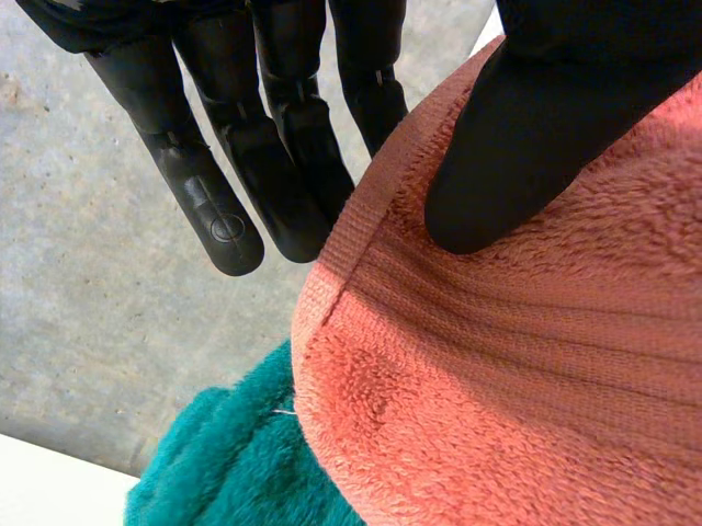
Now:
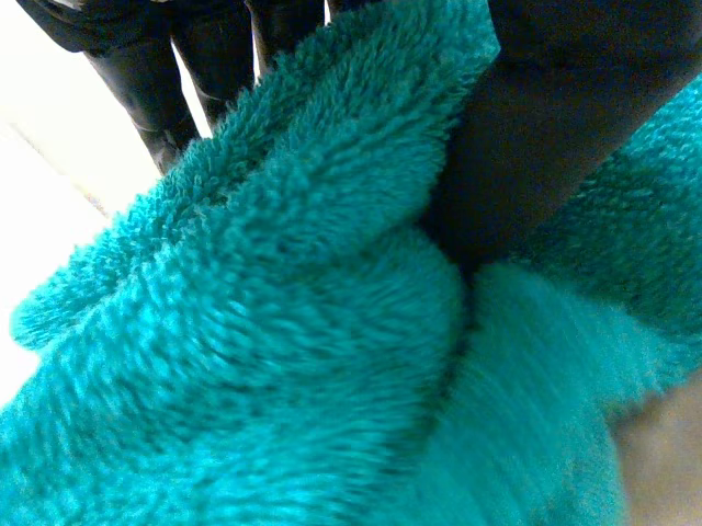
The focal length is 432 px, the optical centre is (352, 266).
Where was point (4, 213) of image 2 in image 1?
out of view
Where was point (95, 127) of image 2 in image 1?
[16, 368]
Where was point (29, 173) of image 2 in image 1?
out of view
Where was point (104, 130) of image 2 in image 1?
[26, 367]
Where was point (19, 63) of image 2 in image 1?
out of view
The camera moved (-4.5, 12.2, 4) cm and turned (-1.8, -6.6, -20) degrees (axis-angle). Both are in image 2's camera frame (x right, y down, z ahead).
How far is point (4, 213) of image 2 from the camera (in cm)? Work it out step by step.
In image 1: out of view, so can't triangulate
Estimated depth ≈ 41.7 cm
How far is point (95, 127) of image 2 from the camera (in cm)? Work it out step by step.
In image 1: (16, 368)
Lens distortion: small
Without the rotation = (16, 368) rotated by (1.8, 6.6, 20) degrees = (79, 244)
Parallax in y = 244 - 127 = 117 px
Pixels from centre = 244 - 266 = -22 px
Depth = (focal length · move down - pixels from centre · move ahead) / parallax = (432 · 12.2 - (-22) · 4) / 117 = (5270.4 - (-88)) / 117 = 5358.4 / 117 = 45.8 cm
